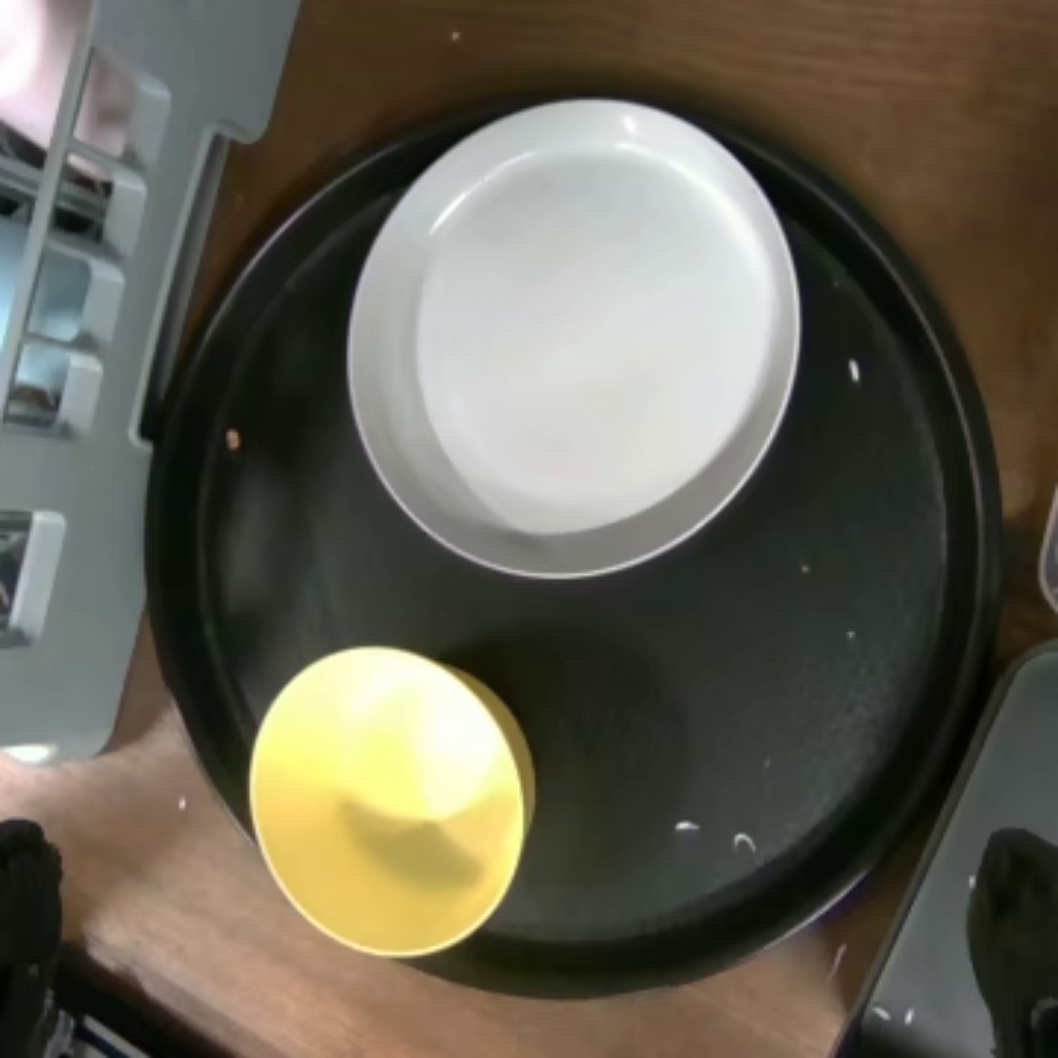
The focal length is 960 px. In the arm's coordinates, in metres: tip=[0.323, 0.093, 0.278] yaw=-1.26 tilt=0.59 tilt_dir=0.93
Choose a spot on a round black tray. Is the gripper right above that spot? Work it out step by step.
Round black tray: pixel (736, 680)
Going straight down, the gripper lands at: (783, 647)
Error right in the image ≈ -0.018 m
Error up in the image ≈ -0.013 m
Image right, in the arm's axes = (cos(yaw), sin(yaw)) = (cos(-1.26), sin(-1.26)) = (0.306, -0.952)
Image up, in the arm's axes = (-sin(yaw), cos(yaw)) = (0.952, 0.306)
Move = error right * image right + error up * image up = -0.018 * (0.306, -0.952) + (-0.013) * (0.952, 0.306) = (-0.018, 0.013) m
Target = tip + move = (0.323, 0.093) + (-0.018, 0.013) = (0.305, 0.106) m
Distance to move = sqrt((-0.018)^2 + 0.013^2) = 0.022 m
Lined up (within 0.02 m)? 0.022 >= 0.02, so no
